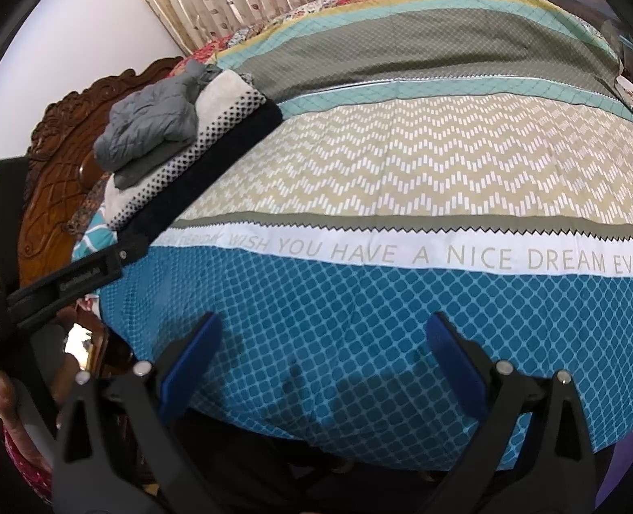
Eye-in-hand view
Prompt: How far away from the viewer does the spot at pixel 179,139 sit?
Response: 36.4 centimeters

Prompt: Relative to the spot at pixel 498,264, how far back does the spot at pixel 347,264 sit?
Response: 6.8 centimeters

Prompt: Is the spot at pixel 388,264 more in the foreground than the spot at pixel 335,241?
Response: yes

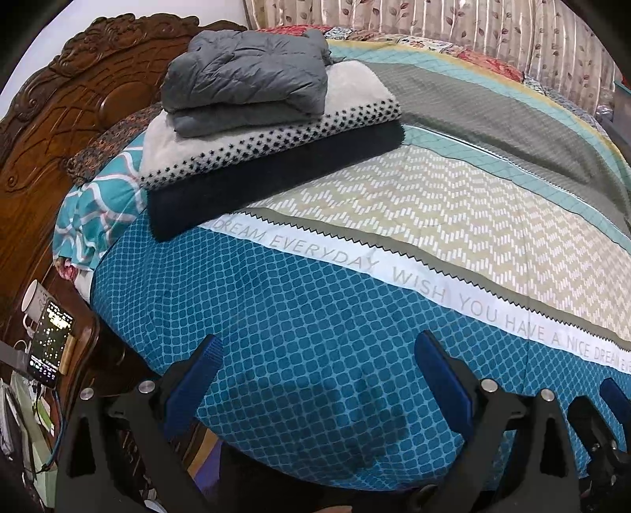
Prompt: How far away from the viewer does the spot at pixel 120,298 sit?
Response: 27.7 centimeters

Prompt: Relative to the spot at pixel 342,405, how far back does the spot at pixel 223,292 sit?
Response: 9.2 centimeters

Prompt: Is the spot at pixel 252,233 more in the foreground than the spot at pixel 226,358?
Response: no

